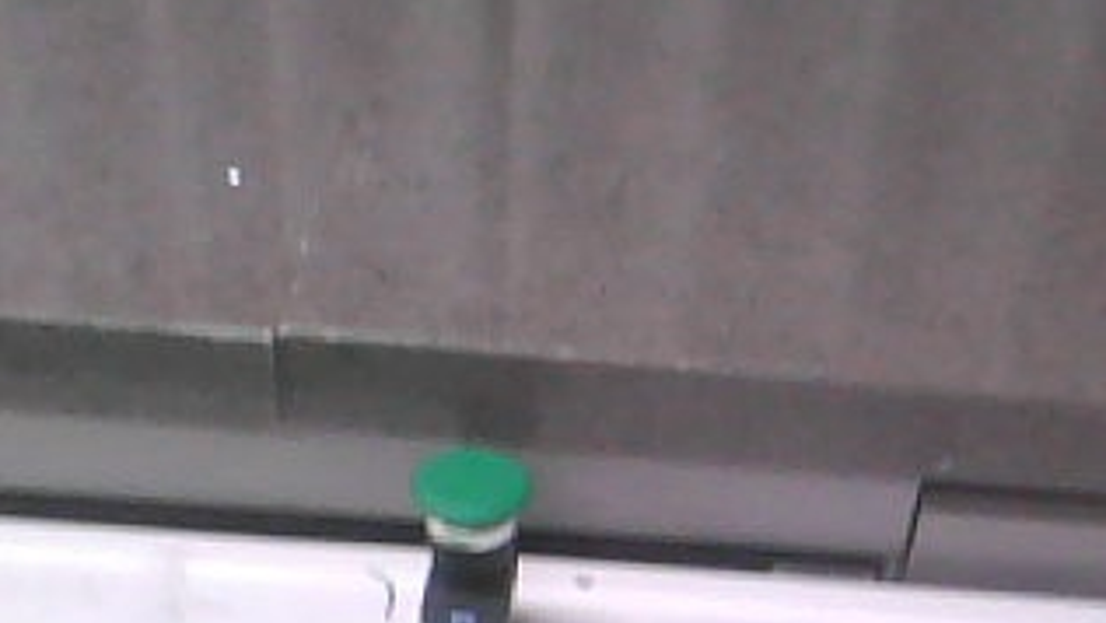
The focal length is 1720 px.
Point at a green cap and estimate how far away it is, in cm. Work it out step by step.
Location: (470, 488)
Opposite edges: (414, 488), (530, 488)
Span in the image = 530 - 414 = 116 px
Real span ≈ 3.6 cm
Distance = focal length · real span / span in the image = 1720 · 3.6 / 116 = 53.4 cm
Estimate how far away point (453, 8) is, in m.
0.810
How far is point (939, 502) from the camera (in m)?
0.615
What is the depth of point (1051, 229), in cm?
67.8
